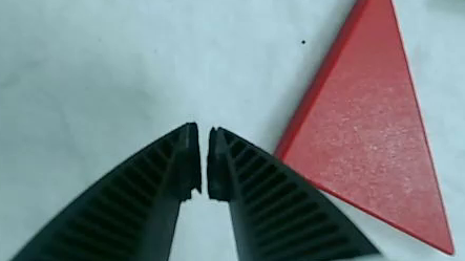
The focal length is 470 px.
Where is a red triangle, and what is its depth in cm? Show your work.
Pixel: (372, 124)
Opposite edges: (276, 147), (420, 111)
Size in pixels = sqrt((420 - 276)^2 + (147 - 111)^2) = 148 px
Physical size: about 4.5 cm
Depth = focal length * physical size / size in pixels = 470 * 4.5 / 148 = 14.3 cm
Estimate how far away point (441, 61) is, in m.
0.148
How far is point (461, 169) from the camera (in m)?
0.152
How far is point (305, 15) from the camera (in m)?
0.144
